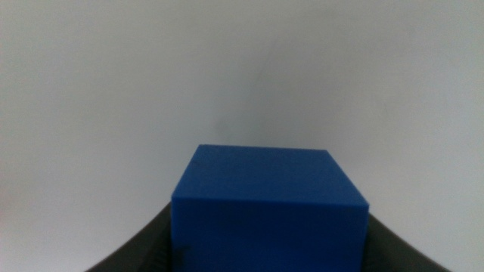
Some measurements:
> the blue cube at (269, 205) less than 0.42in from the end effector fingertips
nope
